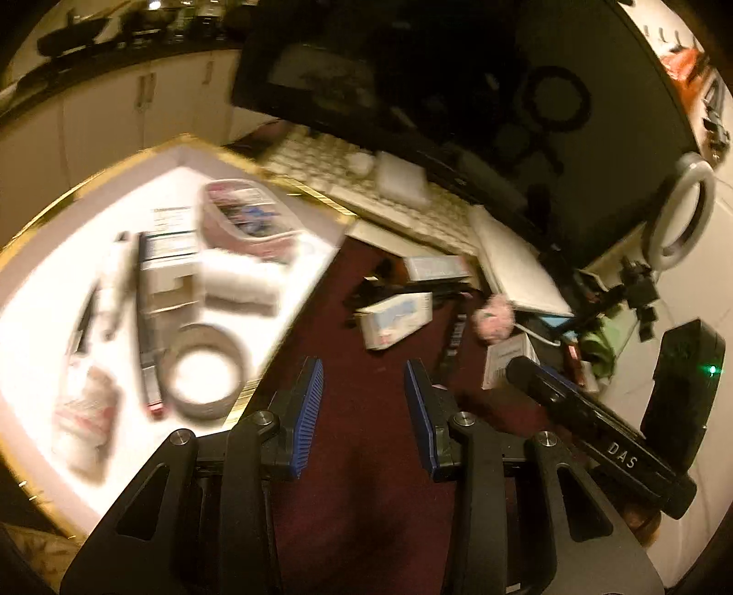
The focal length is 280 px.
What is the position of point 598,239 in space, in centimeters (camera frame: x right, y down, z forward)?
(45.7, -11.9, 39.8)

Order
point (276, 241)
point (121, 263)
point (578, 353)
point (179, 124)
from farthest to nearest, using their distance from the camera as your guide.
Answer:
1. point (179, 124)
2. point (578, 353)
3. point (276, 241)
4. point (121, 263)

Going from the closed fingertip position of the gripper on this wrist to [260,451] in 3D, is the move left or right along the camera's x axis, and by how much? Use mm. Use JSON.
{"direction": "left", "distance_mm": 27}

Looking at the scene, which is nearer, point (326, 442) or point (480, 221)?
point (326, 442)

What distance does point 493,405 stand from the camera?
0.796 feet

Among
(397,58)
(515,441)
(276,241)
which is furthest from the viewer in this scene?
(397,58)

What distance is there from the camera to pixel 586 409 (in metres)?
0.10

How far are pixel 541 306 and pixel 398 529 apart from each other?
1.041 feet

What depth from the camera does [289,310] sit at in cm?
21.0

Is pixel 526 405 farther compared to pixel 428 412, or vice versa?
pixel 526 405

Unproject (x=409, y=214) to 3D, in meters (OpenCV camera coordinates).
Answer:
(0.055, -0.104, 0.328)

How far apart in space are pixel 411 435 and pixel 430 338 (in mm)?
98

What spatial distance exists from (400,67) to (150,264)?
328 mm

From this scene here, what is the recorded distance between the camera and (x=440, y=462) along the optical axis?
61 mm

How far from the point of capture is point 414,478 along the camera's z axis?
0.560ft

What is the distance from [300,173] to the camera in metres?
0.28

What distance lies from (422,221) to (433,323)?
0.13 m

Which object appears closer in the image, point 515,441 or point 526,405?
point 515,441

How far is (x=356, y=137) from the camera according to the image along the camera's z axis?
0.34 metres

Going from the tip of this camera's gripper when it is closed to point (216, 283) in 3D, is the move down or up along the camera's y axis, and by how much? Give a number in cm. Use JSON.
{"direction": "up", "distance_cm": 4.6}

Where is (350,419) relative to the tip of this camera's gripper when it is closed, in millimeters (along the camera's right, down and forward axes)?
(-9, 47, 51)

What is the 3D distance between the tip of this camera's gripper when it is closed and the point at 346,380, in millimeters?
73

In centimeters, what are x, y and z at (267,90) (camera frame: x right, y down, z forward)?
(-12.6, -27.6, 27.9)

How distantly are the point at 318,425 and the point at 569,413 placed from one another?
0.489 ft

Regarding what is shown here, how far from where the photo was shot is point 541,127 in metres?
0.28

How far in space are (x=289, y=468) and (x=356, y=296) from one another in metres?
0.18

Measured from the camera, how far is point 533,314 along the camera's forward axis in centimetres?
32.7
